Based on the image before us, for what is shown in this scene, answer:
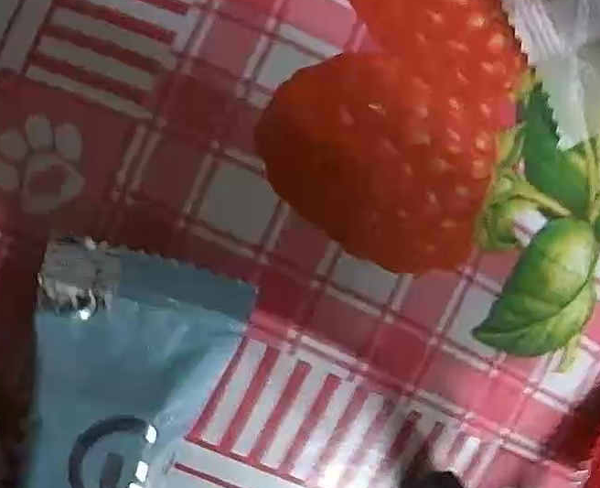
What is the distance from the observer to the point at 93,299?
3.53 inches

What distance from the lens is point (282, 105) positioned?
0.101 m

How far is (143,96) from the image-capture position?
0.096 metres

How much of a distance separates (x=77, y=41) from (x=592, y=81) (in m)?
0.105

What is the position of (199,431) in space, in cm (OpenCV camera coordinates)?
(-1.9, 3.6, 10.3)

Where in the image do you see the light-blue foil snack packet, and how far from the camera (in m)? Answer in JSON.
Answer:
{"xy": [109, 466], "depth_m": 0.093}

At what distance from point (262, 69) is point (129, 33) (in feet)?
0.082

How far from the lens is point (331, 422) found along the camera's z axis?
0.353 feet

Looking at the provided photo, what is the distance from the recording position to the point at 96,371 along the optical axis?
9.2 cm

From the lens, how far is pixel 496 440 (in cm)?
11.5

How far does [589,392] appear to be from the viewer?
0.118 m

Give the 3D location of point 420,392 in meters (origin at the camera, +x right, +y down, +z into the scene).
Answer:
(0.025, 0.029, 0.110)

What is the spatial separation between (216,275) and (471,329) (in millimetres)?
52

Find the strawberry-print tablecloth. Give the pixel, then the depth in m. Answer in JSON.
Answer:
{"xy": [270, 72], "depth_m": 0.100}

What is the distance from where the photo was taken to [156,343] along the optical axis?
0.305 feet
